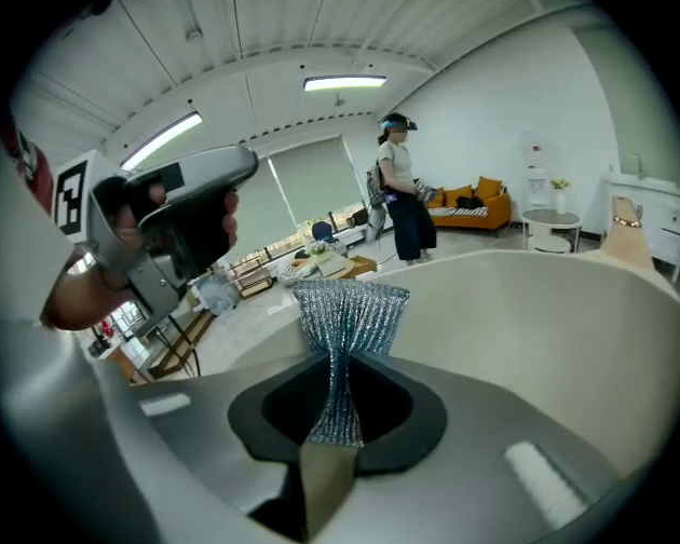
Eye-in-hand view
Operator: Is the spot at pixel [252, 187] nearer the camera than the spot at pixel [418, 204], or is it the reverse? Use a full sentence.
Robot: Of the spot at pixel [252, 187] and the spot at pixel [418, 204], the shallower in depth is the spot at pixel [418, 204].
Operator: How far into the scene is the spot at pixel [223, 285], counting from the camera (m)? Use a full sentence.
Robot: The camera sees the spot at pixel [223, 285] at a depth of 2.65 m.
Operator: closest to cam between the spot at pixel [391, 203] and the spot at pixel [354, 128]? Use a full sentence.
Robot: For the spot at pixel [391, 203] versus the spot at pixel [354, 128], closer to the camera is the spot at pixel [391, 203].
Operator: How far away does the spot at pixel [245, 260] sit from the point where this was shot (m)? Use a full sentence.
Robot: From the look of it, the spot at pixel [245, 260] is 3.19 m from the camera.
Operator: Find the depth of the spot at pixel [468, 158]. (in m) Use a full sentence.
Robot: Looking through the camera, the spot at pixel [468, 158] is about 1.87 m away.
Operator: How far is the spot at pixel [223, 285] to the spot at pixel [468, 158] (m)? Use a full sentence.
Robot: The Euclidean distance from the spot at pixel [223, 285] to the spot at pixel [468, 158] measures 4.76 m.
